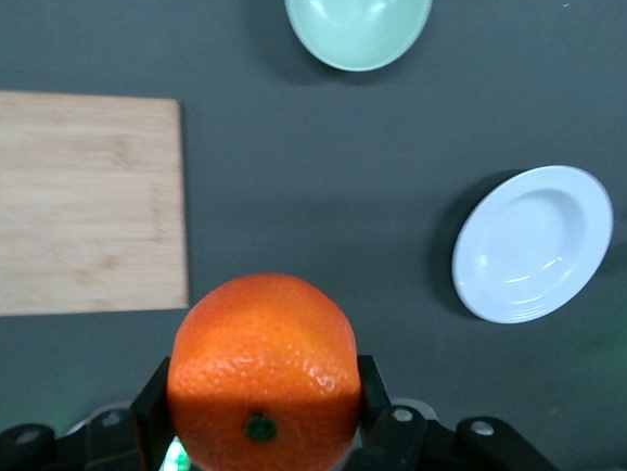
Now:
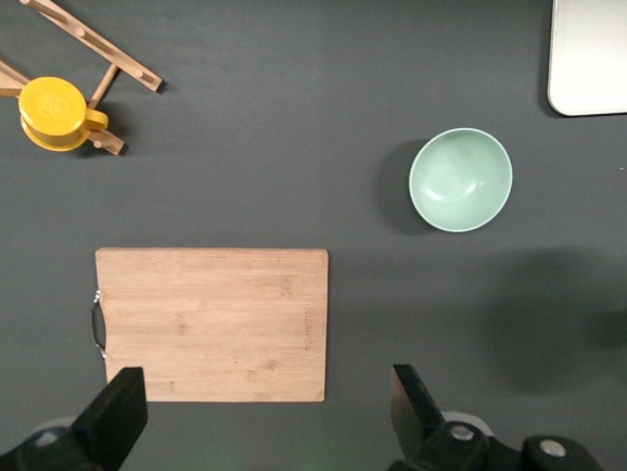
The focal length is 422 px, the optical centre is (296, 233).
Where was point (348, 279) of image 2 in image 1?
[211, 144]
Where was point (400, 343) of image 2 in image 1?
[284, 232]
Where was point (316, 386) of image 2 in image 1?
[175, 290]
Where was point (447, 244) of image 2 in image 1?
[345, 99]
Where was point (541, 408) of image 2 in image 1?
[447, 307]
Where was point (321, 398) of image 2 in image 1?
[184, 305]
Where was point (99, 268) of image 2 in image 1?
out of view
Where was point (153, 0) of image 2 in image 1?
out of view
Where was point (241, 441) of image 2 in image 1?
[81, 361]
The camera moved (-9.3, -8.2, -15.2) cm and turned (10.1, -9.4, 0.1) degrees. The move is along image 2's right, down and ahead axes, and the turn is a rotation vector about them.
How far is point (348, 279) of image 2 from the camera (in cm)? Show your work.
Match in image 1: (211, 144)
Lens distortion: small
With the camera's turn undone = (211, 144) rotated by (-10.1, 9.4, -0.1) degrees = (282, 221)
Shift in x = 282 − 348 = -66 px
Pixels from centre = 282 − 296 = -14 px
Depth = (focal length × move right − pixels from centre × move ahead) ÷ shift = (422 × (-9.3) − (-14) × (-15.2)) ÷ (-66) = (-3924.6 − 212.8) ÷ (-66) = -4137.4 ÷ (-66) = 62.7 cm
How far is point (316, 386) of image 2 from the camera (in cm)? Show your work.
Match in image 1: (175, 290)
Lens distortion: small
With the camera's turn undone = (175, 290) rotated by (-10.1, 9.4, -0.1) degrees = (244, 365)
Shift in x = 244 − 316 = -72 px
Pixels from centre = 244 − 296 = -52 px
Depth = (focal length × move right − pixels from centre × move ahead) ÷ shift = (422 × (-9.3) − (-52) × (-15.2)) ÷ (-72) = (-3924.6 − 790.4) ÷ (-72) = -4715 ÷ (-72) = 65.5 cm
